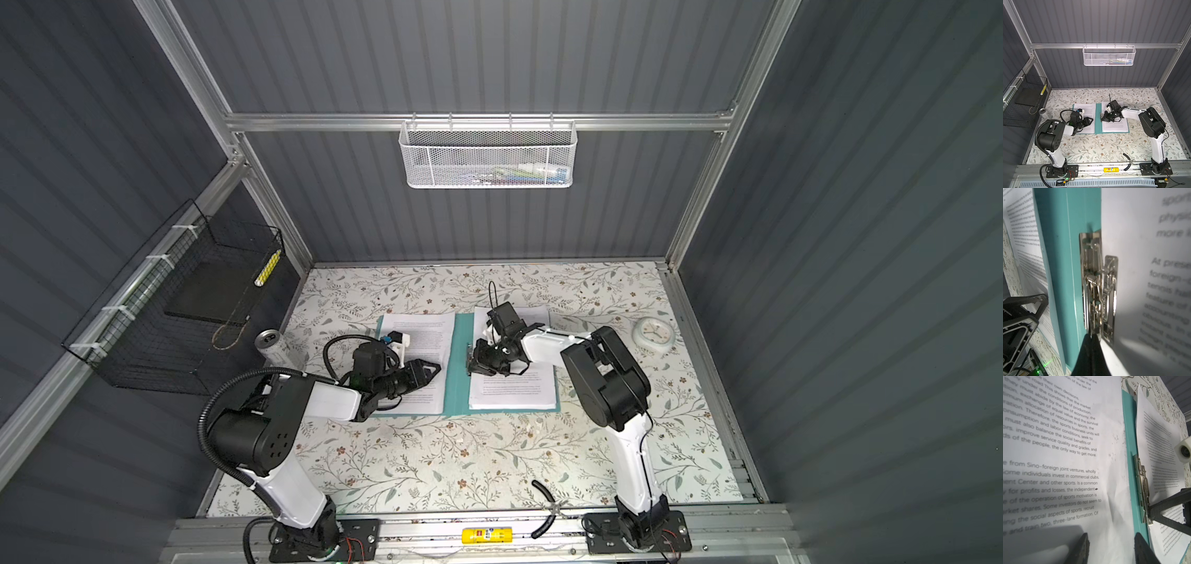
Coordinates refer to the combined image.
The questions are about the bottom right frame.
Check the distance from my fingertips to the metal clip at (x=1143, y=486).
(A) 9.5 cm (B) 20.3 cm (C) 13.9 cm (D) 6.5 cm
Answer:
(A)
